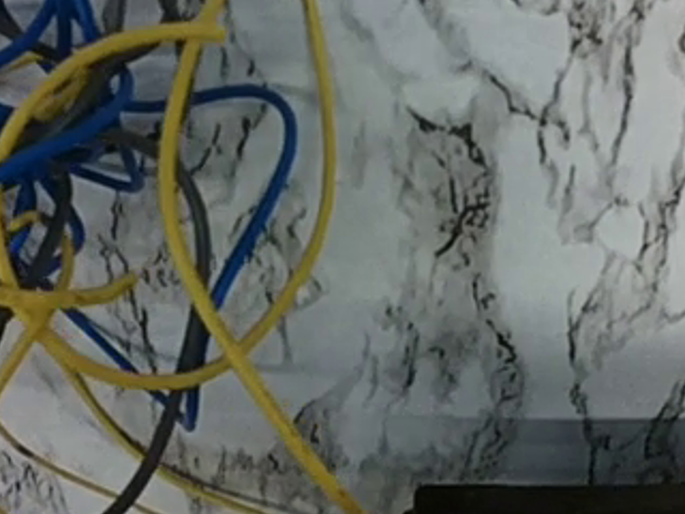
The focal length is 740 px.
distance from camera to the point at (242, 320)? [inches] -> Around 5.5 in
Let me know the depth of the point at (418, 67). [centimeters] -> Around 11.8 cm
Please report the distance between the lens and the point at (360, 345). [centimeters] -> Around 14.0 cm
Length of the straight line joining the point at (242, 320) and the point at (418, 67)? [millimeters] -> Around 58 mm
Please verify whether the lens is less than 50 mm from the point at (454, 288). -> Nope
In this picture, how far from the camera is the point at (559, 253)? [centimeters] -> Around 13.0 cm
